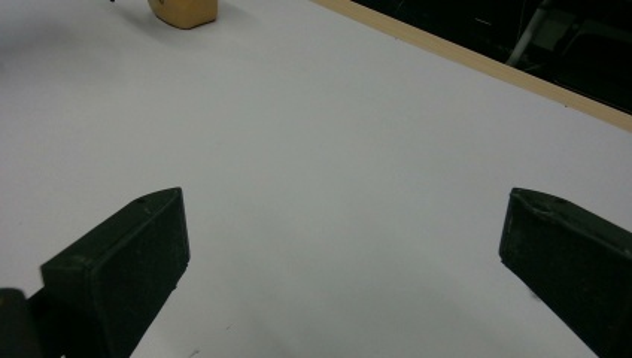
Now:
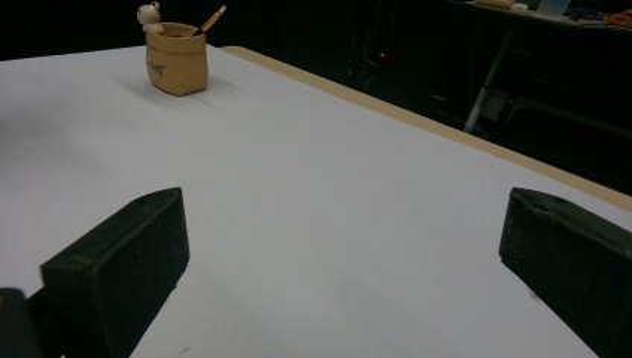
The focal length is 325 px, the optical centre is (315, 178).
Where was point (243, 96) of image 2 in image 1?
[260, 28]
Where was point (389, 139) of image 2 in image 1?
[433, 83]
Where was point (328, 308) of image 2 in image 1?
[358, 304]
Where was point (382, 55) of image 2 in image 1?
out of view
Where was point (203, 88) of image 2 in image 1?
[213, 19]
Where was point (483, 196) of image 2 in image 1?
[547, 159]
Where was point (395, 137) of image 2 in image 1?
[440, 81]
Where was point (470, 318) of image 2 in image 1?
[528, 321]
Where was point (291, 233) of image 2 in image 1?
[315, 207]
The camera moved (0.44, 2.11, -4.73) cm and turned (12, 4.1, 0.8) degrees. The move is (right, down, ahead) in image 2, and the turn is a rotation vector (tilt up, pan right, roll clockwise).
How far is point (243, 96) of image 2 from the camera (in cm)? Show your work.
In image 1: (260, 28)
Lens distortion: small
Corrected for the turn = (260, 28) rotated by (-12, -4.1, -0.8) degrees = (239, 104)
Disparity in y = 104 - 96 = 8 px, too small to triangulate
Depth ≈ 46.4 cm
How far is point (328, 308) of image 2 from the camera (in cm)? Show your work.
In image 1: (358, 304)
Lens distortion: small
Corrected for the turn = (358, 304) rotated by (-12, -4.1, -0.8) degrees = (340, 389)
Disparity in y = 389 - 308 = 81 px
Pixels from centre = 389 - 178 = 211 px
Depth = (focal length × move down - pixels from centre × move ahead) / disparity = (325 × 2.11 - 211 × (-4.73)) / 81 = (685.75 - (-998.03)) / 81 = 1683.78 / 81 = 20.8 cm
